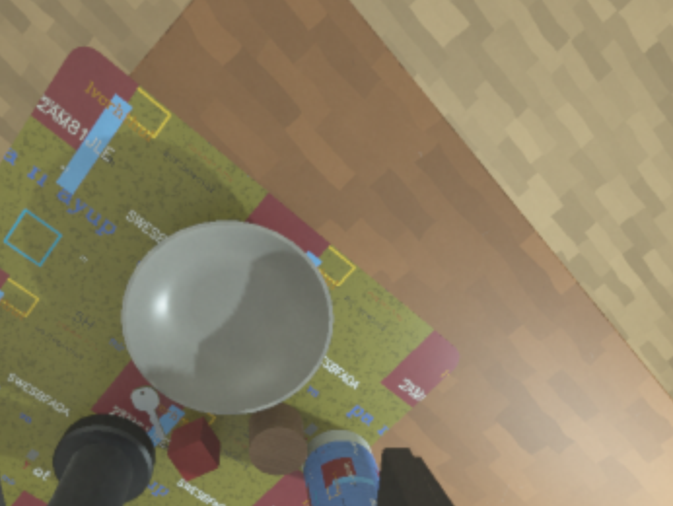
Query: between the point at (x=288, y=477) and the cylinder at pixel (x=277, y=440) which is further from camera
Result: point at (x=288, y=477)
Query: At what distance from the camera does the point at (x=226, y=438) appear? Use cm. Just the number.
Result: 40.1
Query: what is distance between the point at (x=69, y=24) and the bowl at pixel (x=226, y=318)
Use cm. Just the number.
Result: 82.1
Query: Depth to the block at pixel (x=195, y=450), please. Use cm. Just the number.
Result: 36.1
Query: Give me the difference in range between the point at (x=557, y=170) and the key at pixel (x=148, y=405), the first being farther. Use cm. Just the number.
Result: 75.9
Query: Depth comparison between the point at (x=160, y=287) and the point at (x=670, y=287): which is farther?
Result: point at (x=670, y=287)
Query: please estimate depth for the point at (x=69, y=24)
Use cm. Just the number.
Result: 84.1
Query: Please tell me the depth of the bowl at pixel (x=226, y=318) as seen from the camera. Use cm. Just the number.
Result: 36.6
